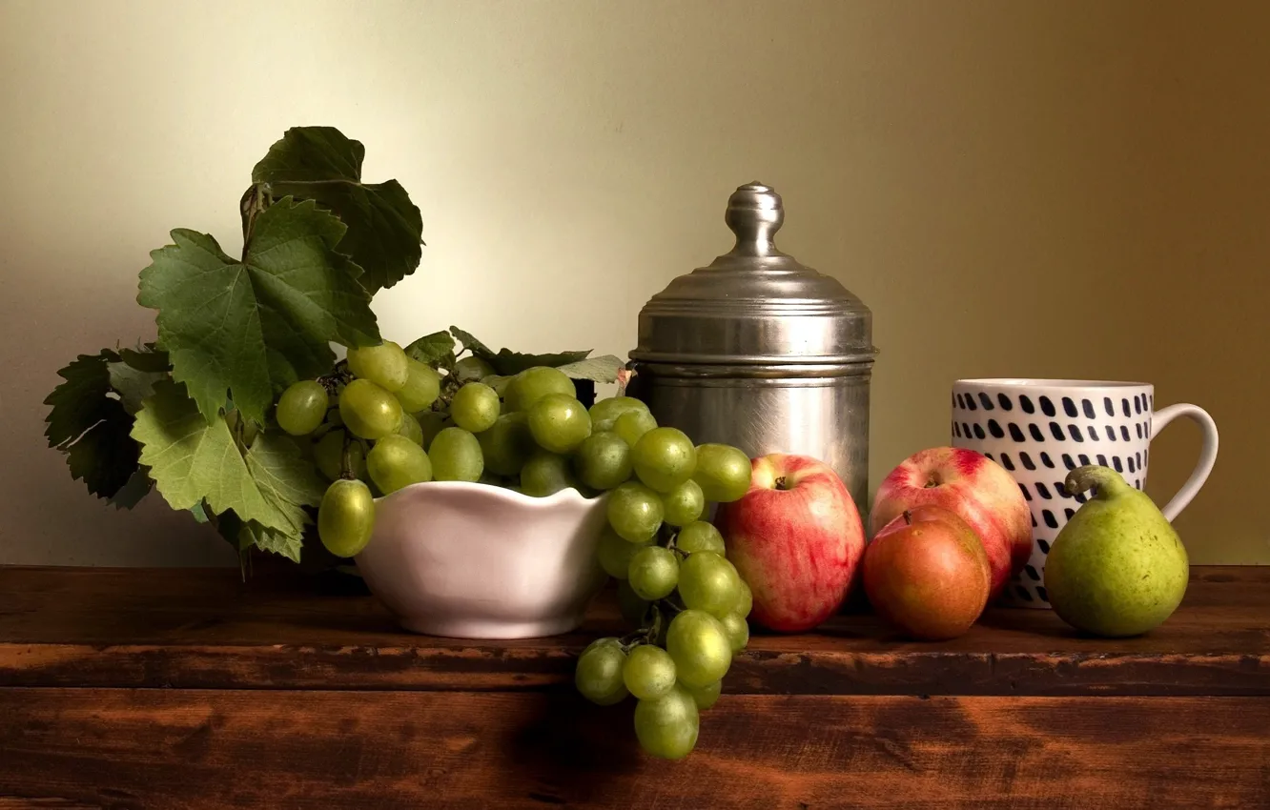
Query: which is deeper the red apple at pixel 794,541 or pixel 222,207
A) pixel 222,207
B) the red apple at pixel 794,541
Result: A) pixel 222,207
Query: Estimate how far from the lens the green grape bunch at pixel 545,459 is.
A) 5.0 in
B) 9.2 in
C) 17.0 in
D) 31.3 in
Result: D) 31.3 in
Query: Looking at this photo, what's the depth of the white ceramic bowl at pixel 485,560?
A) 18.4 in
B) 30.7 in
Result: B) 30.7 in
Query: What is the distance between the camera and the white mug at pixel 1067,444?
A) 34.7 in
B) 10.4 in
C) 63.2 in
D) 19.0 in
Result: A) 34.7 in
